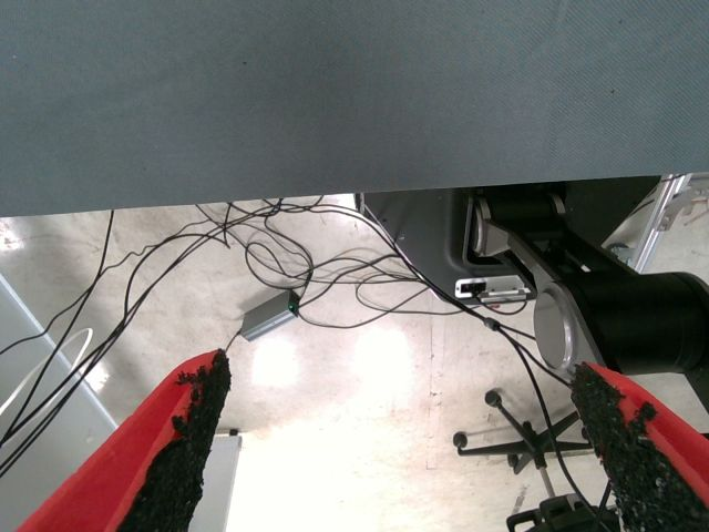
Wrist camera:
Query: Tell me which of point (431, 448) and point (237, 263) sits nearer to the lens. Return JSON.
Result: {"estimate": "point (237, 263)"}
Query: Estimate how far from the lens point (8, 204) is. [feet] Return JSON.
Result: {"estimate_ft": 0.7}
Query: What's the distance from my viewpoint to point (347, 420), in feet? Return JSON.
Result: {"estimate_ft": 6.4}
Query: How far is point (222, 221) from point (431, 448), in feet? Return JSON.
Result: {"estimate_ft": 5.1}
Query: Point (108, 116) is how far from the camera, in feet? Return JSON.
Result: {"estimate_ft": 0.6}
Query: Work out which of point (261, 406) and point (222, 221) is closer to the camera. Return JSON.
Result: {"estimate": "point (222, 221)"}
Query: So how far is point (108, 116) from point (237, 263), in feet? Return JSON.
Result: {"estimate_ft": 3.9}
